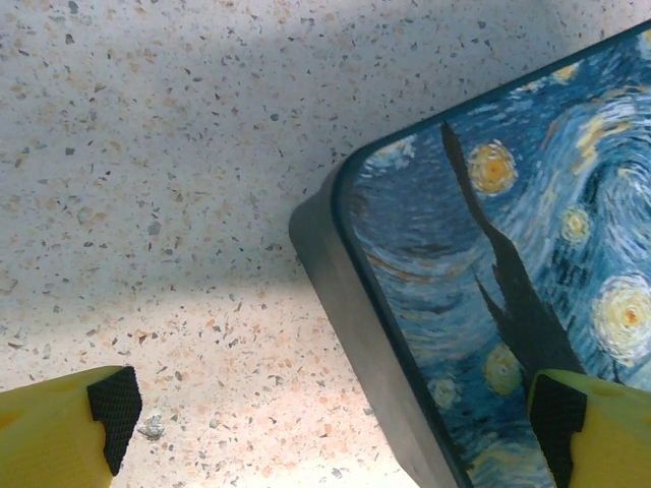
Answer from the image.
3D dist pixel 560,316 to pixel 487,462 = 3.9 centimeters
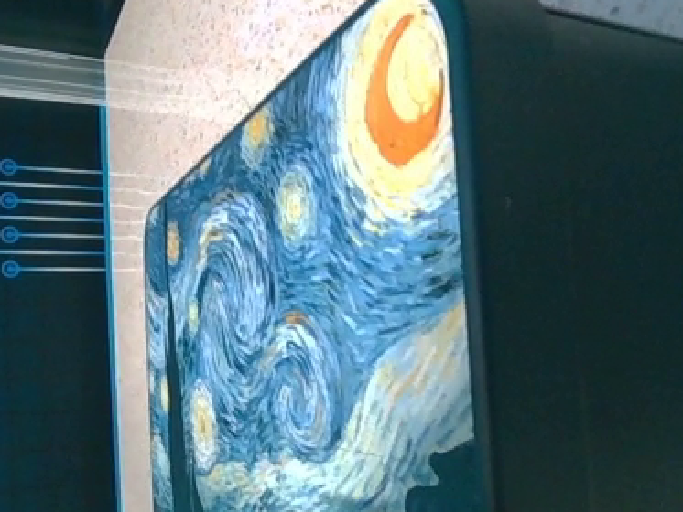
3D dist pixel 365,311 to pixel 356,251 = 1.0 centimeters
